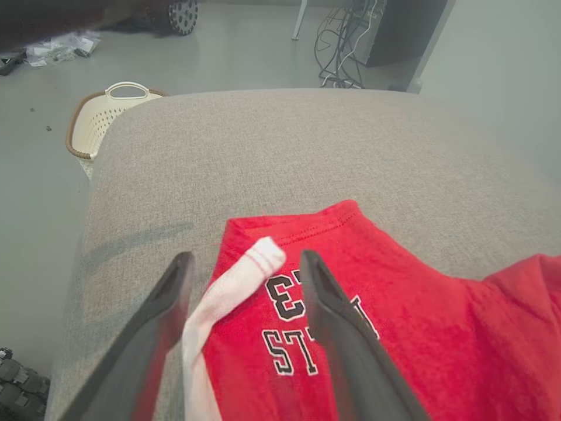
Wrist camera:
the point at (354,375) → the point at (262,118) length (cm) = 32
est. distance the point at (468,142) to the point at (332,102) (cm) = 16
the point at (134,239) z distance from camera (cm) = 21
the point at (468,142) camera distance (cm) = 36
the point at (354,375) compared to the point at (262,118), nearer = point at (354,375)
